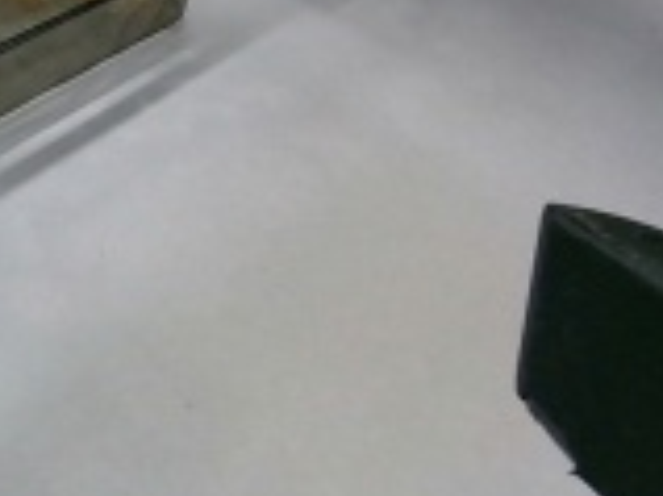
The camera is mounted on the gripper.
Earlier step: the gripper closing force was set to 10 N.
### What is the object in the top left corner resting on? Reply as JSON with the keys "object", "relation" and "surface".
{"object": "brownish object with a dark line", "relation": "on", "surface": "pale surface"}

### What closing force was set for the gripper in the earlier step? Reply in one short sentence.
The gripper closing force was set to 10 N.

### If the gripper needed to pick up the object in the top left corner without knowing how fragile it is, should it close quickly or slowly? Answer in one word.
Slowly

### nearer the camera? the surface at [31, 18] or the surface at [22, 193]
surface at [22, 193]

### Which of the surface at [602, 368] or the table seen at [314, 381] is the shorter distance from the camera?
surface at [602, 368]

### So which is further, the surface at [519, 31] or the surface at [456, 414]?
surface at [519, 31]

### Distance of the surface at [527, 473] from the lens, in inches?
10.0

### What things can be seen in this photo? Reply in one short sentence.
A pale grey-white surface, a black gripper finger at the right, and part of a brownish object in the top left corner are in view.

